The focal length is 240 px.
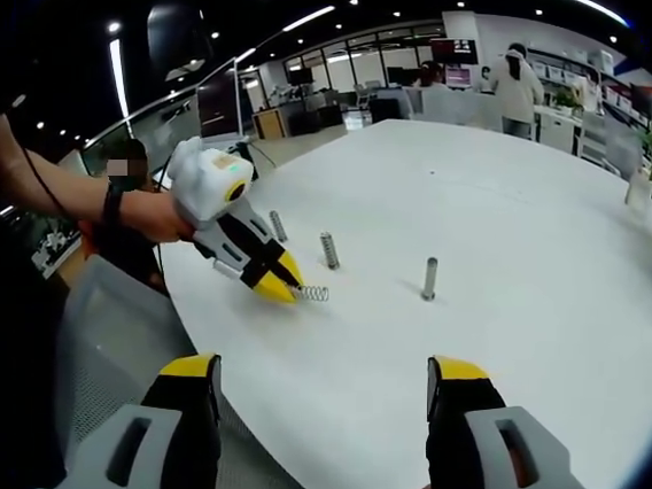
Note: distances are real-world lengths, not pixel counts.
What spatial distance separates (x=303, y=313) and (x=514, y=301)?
0.269 metres

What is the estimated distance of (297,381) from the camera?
0.221 metres

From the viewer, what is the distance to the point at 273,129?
16.324 ft

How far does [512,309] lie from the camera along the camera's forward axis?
22.0 centimetres

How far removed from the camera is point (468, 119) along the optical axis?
1.003 meters

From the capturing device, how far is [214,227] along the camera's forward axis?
23.7 centimetres

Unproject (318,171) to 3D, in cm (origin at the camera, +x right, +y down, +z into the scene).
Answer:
(-2.0, -20.8, 67.1)

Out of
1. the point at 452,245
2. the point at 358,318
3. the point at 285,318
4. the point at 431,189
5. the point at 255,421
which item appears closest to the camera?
the point at 255,421

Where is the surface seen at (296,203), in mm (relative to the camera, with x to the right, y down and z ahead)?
(-65, -91, 534)

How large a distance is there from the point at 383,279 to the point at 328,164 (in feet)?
1.595

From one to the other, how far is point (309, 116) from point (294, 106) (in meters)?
0.435

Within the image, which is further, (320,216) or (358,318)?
(320,216)

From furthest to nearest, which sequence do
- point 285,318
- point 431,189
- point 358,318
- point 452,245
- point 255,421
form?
point 431,189 → point 452,245 → point 285,318 → point 358,318 → point 255,421

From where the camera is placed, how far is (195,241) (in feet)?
0.743

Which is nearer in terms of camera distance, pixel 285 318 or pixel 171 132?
pixel 285 318

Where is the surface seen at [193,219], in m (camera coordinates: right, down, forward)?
(-0.131, -0.026, 0.215)

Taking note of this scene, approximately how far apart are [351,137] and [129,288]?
0.914 metres

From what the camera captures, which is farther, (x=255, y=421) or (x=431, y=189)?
(x=431, y=189)

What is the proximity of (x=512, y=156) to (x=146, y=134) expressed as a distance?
703.9 cm

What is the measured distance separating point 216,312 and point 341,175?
0.451m

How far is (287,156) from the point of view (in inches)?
148.07

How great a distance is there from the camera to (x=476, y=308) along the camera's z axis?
9.38 inches

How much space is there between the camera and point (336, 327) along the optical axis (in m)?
0.266
